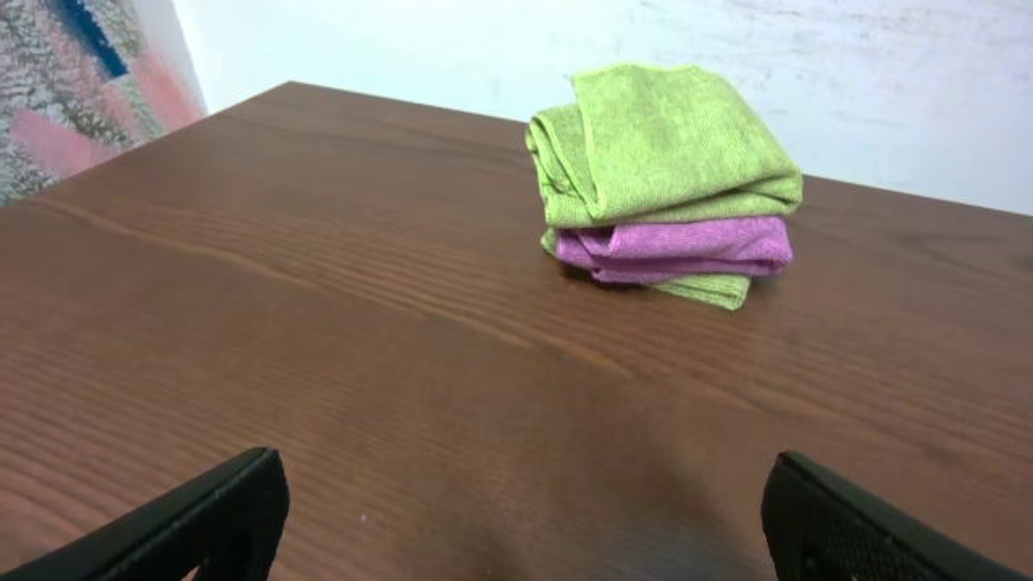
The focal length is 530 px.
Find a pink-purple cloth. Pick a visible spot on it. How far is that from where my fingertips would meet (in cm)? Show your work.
Where the fingertips would meet: pixel (515, 477), depth ≈ 9.5 cm
Pink-purple cloth: pixel (633, 252), depth ≈ 32.3 cm
Forward = object depth - fingertip depth = 32.3 - 9.5 = 22.8 cm
Right of the fingertips ≈ 7.0 cm
Down from the fingertips ≈ -5.8 cm
Straight-line distance = √(forward² + right² + down²) = √(22.8² + 7.0² + (-5.8)²) = 24.5 cm
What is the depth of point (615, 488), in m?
0.260
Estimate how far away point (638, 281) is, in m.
0.361
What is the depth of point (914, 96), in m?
0.508
